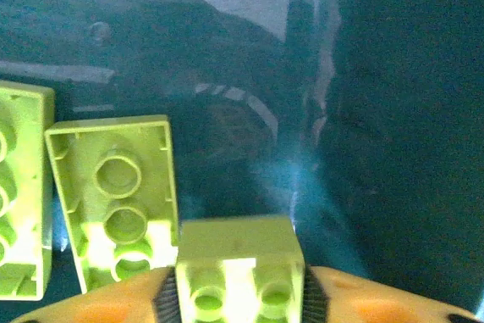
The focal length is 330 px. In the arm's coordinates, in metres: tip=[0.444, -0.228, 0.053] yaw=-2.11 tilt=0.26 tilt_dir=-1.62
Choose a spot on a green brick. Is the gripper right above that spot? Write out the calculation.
Green brick: at (239, 254)
Going straight down, the gripper lands at: (241, 282)
Gap right in the picture ~ -0.002 m
Gap up in the picture ~ 0.014 m
Picture right, in the arm's axes = (cos(yaw), sin(yaw)) = (cos(-2.11), sin(-2.11)) = (-0.513, -0.858)
Picture up, in the arm's axes = (-sin(yaw), cos(yaw)) = (0.858, -0.513)
Move = gap right * picture right + gap up * picture up = -0.002 * (-0.513, -0.858) + 0.014 * (0.858, -0.513) = (0.013, -0.005) m
Target = tip + move = (0.444, -0.228) + (0.013, -0.005) = (0.457, -0.233) m
Distance to move = sqrt(0.013**2 + (-0.005)**2) = 0.014 m
Lined up (within 0.02 m)? 0.014 < 0.02, so yes
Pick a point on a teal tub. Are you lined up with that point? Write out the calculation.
Teal tub: at (368, 127)
Going straight down, the gripper lands at: (241, 282)
Gap right in the picture ~ 0.040 m
Gap up in the picture ~ 0.040 m
Picture right, in the arm's axes = (cos(yaw), sin(yaw)) = (cos(-2.11), sin(-2.11)) = (-0.513, -0.858)
Picture up, in the arm's axes = (-sin(yaw), cos(yaw)) = (0.858, -0.513)
Move = gap right * picture right + gap up * picture up = 0.040 * (-0.513, -0.858) + 0.040 * (0.858, -0.513) = (0.014, -0.055) m
Target = tip + move = (0.444, -0.228) + (0.014, -0.055) = (0.458, -0.283) m
Distance to move = sqrt(0.014**2 + (-0.055)**2) = 0.057 m
Lined up (within 0.02 m)? 0.057 >= 0.02, so no
